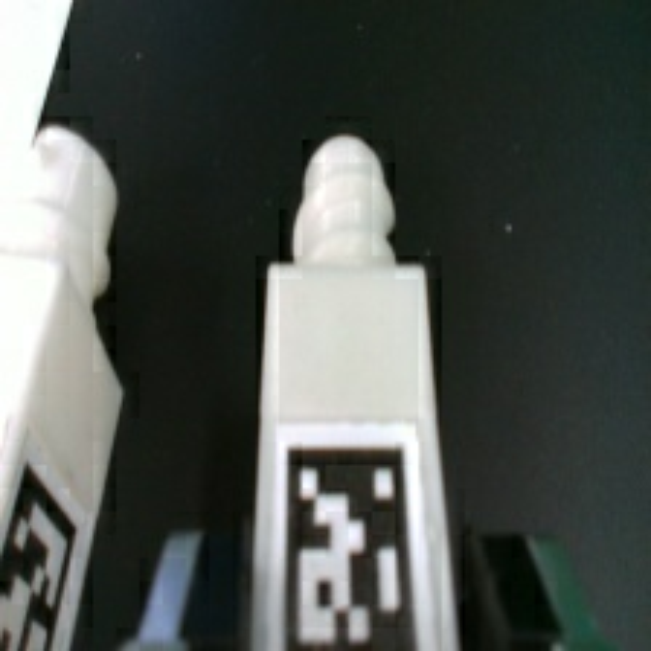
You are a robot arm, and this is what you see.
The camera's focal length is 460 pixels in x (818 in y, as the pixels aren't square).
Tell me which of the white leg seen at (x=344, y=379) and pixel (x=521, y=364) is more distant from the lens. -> Pixel (x=521, y=364) is further.
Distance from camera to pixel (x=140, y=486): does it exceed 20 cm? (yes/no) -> No
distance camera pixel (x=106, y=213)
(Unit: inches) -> The camera is 4.5 in from pixel (x=106, y=213).
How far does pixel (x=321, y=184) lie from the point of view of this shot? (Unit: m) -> 0.095 m.
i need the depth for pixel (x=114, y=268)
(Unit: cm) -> Estimated at 12.7 cm.
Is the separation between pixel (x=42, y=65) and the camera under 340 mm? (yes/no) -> Yes
